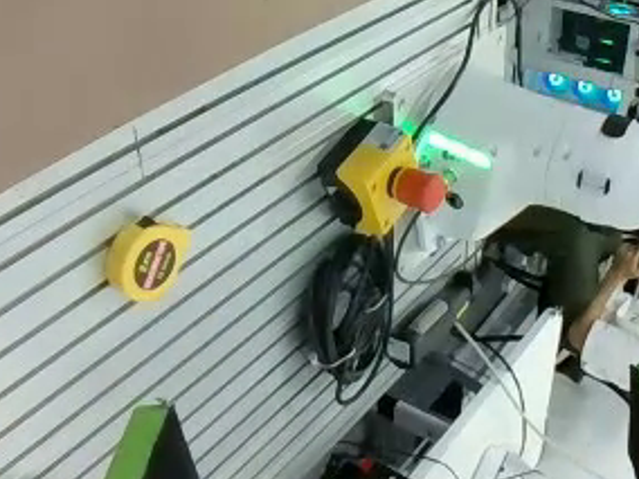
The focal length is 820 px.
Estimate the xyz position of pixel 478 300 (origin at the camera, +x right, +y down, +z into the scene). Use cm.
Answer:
(21.8, 8.5, 111.8)

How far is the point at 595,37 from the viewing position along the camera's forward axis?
2619mm

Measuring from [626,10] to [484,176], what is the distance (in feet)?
6.438

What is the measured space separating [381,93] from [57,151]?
491 mm

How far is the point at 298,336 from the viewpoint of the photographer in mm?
830

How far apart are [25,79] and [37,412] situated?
1.085 ft

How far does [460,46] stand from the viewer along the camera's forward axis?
34.53 inches

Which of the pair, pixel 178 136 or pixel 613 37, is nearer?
pixel 178 136

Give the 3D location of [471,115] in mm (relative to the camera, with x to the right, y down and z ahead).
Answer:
(154, -126, 820)

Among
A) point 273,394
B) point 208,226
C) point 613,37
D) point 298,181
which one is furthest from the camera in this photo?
point 613,37

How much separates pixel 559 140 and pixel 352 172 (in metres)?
0.215

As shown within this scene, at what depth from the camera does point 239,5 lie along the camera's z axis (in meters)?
0.395

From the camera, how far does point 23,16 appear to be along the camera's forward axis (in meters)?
0.298

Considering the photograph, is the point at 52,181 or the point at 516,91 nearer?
the point at 52,181

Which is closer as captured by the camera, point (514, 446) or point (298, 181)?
point (298, 181)

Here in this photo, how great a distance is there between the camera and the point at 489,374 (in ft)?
3.630

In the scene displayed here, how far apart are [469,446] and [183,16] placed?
2.703 ft

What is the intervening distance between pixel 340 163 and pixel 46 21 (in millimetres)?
471

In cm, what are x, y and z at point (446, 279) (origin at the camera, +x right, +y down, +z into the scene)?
(16.3, 5.3, 104.6)

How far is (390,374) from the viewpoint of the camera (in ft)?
3.432

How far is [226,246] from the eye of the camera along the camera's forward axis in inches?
26.85

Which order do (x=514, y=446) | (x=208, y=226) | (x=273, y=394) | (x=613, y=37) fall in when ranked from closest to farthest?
(x=208, y=226) < (x=273, y=394) < (x=514, y=446) < (x=613, y=37)

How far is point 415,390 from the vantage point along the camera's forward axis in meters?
1.083
